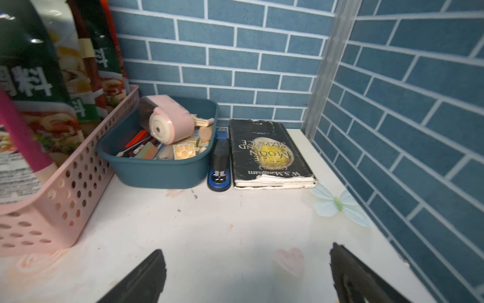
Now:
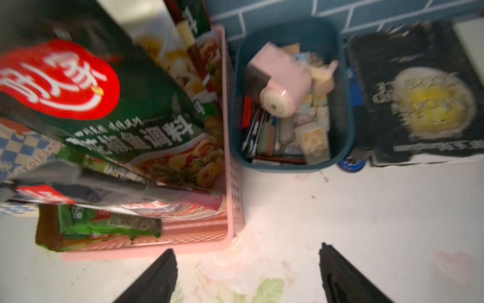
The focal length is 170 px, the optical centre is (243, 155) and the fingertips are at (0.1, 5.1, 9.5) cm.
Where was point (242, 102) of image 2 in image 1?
[135, 134]
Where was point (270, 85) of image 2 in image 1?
[157, 111]
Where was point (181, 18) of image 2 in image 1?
[86, 37]
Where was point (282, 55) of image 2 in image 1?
[174, 102]
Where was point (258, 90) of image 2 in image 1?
[149, 119]
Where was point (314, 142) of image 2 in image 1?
[184, 154]
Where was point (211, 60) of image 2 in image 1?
[116, 95]
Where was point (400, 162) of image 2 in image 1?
[251, 180]
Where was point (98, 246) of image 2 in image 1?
out of view
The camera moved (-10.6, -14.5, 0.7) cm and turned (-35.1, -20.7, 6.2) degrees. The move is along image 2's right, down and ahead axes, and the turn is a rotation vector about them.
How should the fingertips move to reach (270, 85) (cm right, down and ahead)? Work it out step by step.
Same point in image 1: (157, 111)
Lens distortion: small
Without the rotation = (157, 111) rotated by (35.1, 20.7, -6.2) degrees = (195, -14)
Shift in y = -14 − 85 = -99 px
Pixels from centre = -14 − 155 = -169 px
Depth = (focal length × move down − pixels from centre × move ahead) / shift = (170 × (-14.5) − (-169) × 0.7) / (-99) = (-2465 − (-118.3)) / (-99) = -2346.7 / (-99) = 23.7 cm
Right of the camera ≈ 3.8 cm
Down from the camera ≈ -9.0 cm
From the fingertips = (right, down, depth) − fingertips = (3.8, -9.0, 23.7) − (0.1, 5.1, 9.5) = (3.7, -14.1, 14.2) cm
Between the fingers? no
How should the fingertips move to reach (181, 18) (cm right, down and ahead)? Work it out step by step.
Same point in image 1: (86, 37)
Lens distortion: small
Without the rotation = (86, 37) rotated by (35.1, 20.7, -6.2) degrees = (76, -118)
Shift in y = -118 − 18 = -136 px
Pixels from centre = -118 − 155 = -273 px
Depth = (focal length × move down − pixels from centre × move ahead) / shift = (170 × (-14.5) − (-273) × 0.7) / (-136) = (-2465 − (-191.1)) / (-136) = -2273.9 / (-136) = 16.7 cm
Right of the camera ≈ -6.1 cm
Down from the camera ≈ -12.6 cm
From the fingertips = (right, down, depth) − fingertips = (-6.1, -12.6, 16.7) − (0.1, 5.1, 9.5) = (-6.2, -17.7, 7.2) cm
Between the fingers? no
